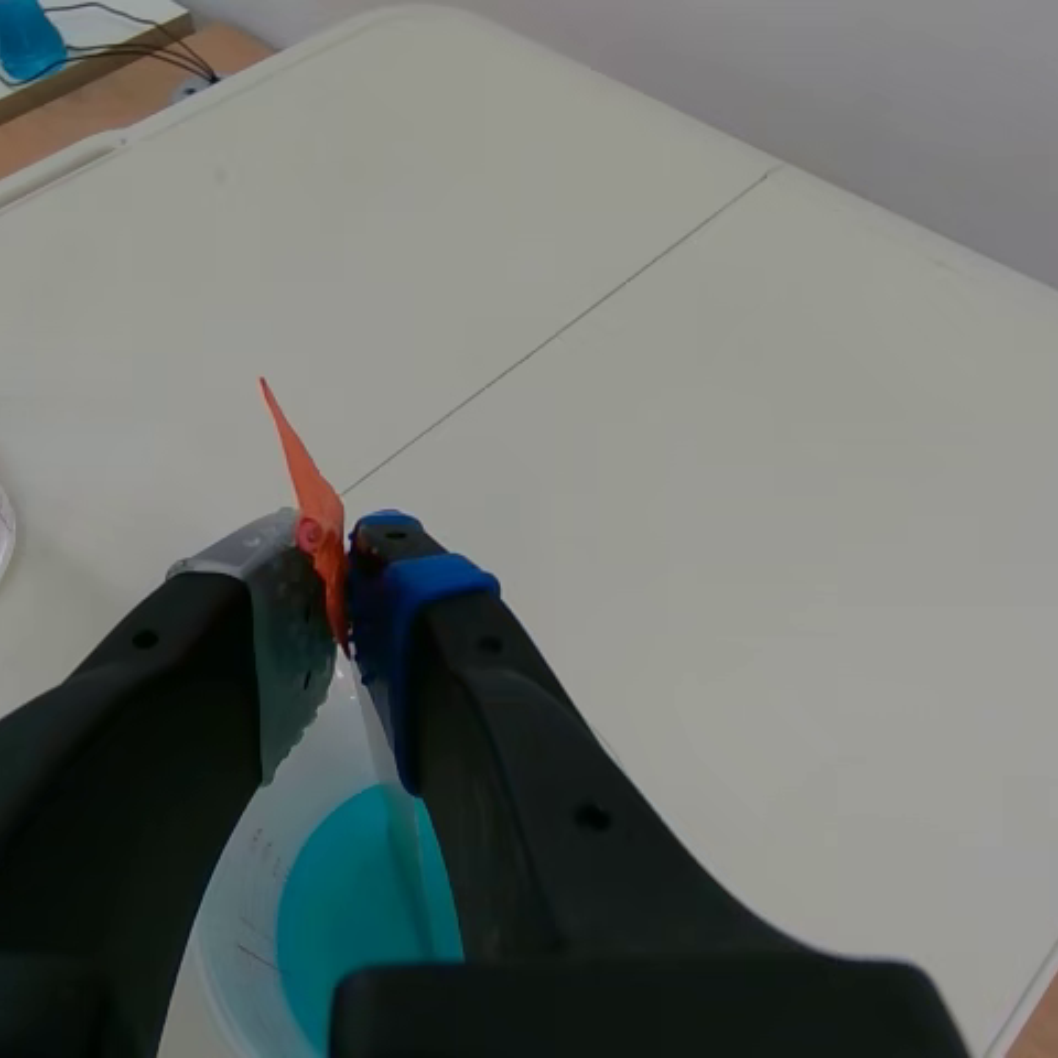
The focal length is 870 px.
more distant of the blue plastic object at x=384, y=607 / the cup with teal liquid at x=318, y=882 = The cup with teal liquid.
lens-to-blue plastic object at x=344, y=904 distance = 23.0 cm.
